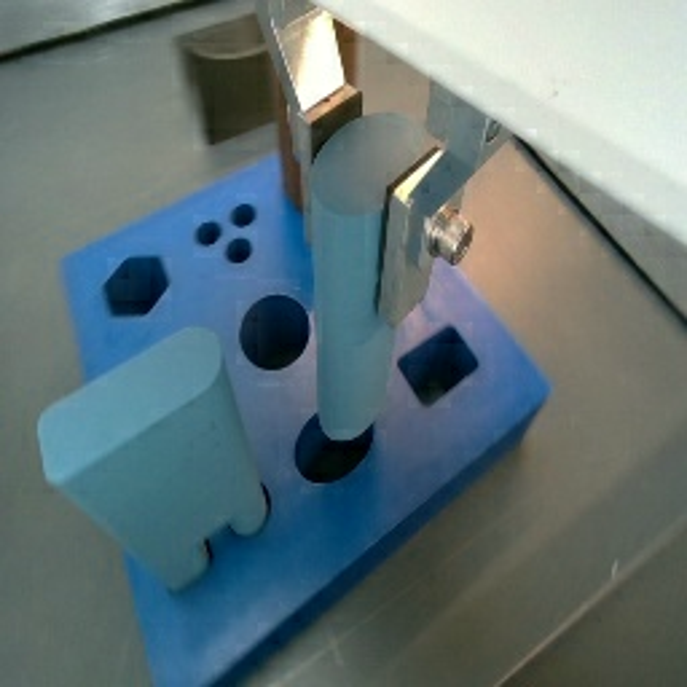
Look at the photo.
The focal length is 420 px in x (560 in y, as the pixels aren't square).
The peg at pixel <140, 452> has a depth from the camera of 4.9 inches.
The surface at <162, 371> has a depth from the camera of 4.9 inches.
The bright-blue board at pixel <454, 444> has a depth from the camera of 8.8 inches.
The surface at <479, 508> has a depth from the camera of 10.2 inches.
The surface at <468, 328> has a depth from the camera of 10.1 inches.
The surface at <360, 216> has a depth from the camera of 4.6 inches.
